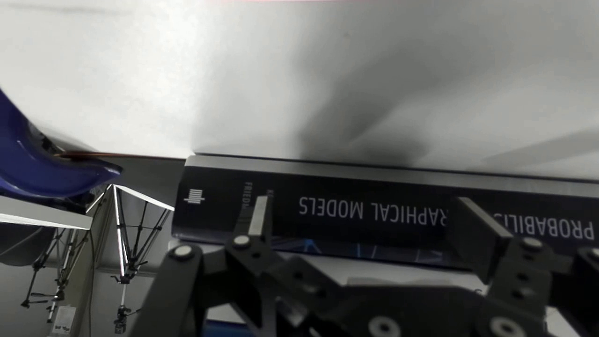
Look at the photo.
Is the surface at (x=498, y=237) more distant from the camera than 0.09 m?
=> Yes
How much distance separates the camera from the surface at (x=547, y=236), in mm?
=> Depth: 158 mm.
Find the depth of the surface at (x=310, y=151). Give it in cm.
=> That's 16.2 cm.
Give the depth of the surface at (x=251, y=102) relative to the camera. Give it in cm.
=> Roughly 11.9 cm.
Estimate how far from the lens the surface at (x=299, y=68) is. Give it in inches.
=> I'd estimate 3.8 in.
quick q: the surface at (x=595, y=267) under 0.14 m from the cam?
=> Yes
